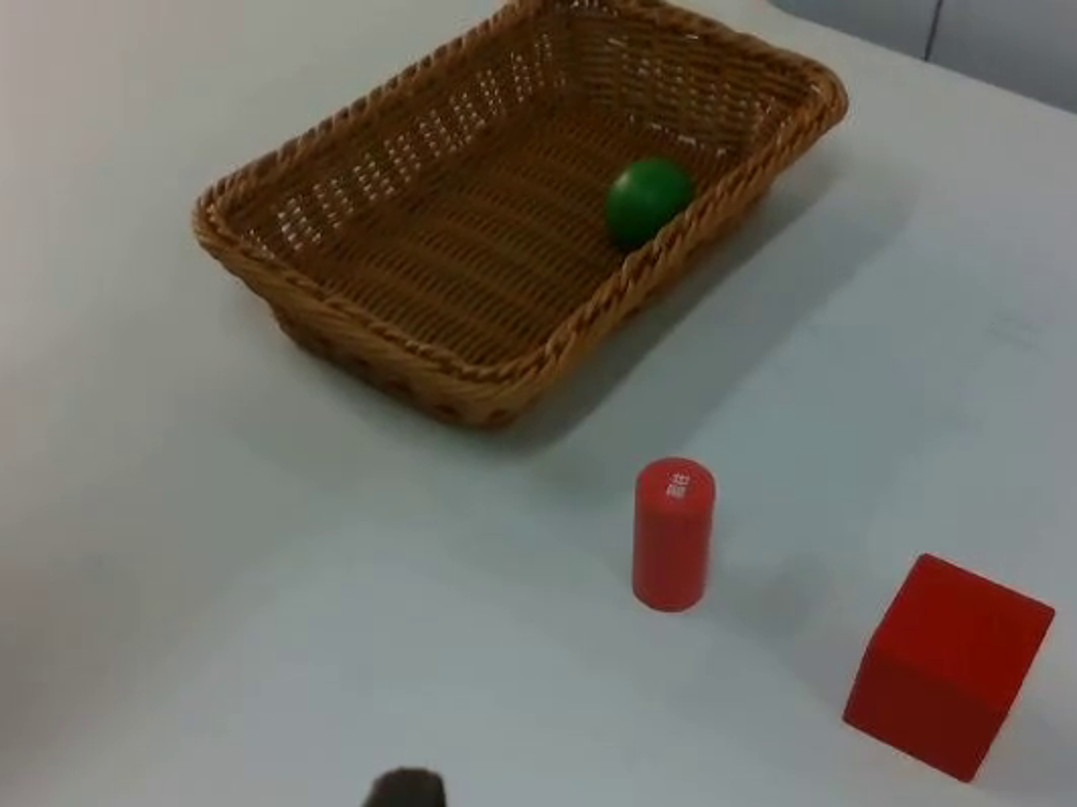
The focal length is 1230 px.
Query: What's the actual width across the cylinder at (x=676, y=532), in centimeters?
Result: 2.8 cm
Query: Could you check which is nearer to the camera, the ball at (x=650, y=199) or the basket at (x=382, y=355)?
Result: The basket
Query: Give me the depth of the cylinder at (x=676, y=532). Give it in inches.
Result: 17.5 in
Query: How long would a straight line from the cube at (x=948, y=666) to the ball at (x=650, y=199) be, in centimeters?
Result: 27.6 cm
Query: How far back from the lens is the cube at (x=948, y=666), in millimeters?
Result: 401 mm
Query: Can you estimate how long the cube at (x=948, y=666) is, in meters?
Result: 0.066 m
